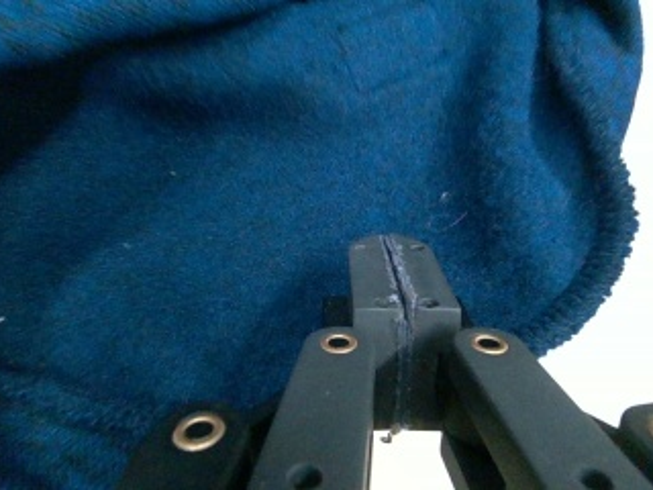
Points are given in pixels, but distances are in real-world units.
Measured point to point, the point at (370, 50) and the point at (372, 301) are 106 mm apart.
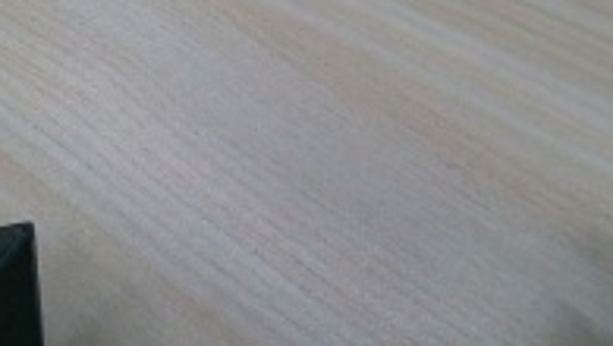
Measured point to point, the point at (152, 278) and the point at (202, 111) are 33 mm apart.
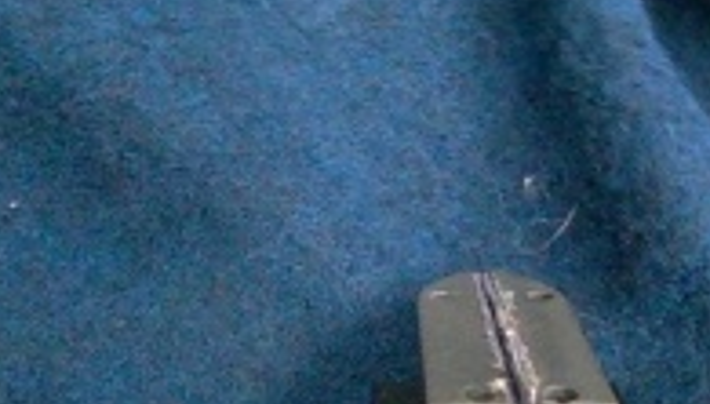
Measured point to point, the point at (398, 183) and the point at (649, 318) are 42 mm apart.
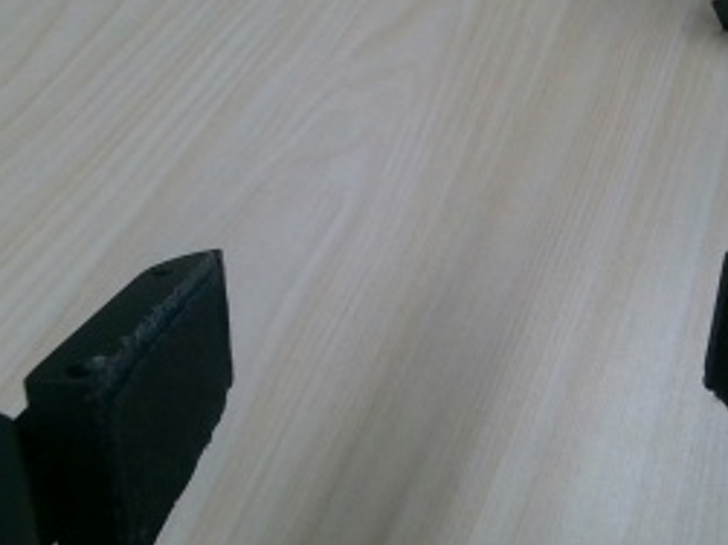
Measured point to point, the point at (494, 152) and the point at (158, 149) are 124 mm apart.
